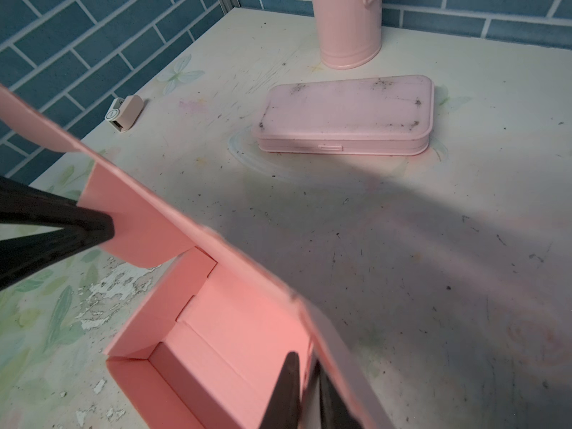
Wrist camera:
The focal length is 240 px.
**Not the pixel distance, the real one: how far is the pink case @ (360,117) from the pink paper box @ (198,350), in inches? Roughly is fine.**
11 inches.

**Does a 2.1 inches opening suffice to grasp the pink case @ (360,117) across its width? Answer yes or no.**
No.

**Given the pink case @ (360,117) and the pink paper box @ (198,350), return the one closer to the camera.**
The pink paper box.

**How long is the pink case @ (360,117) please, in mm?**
200 millimetres.

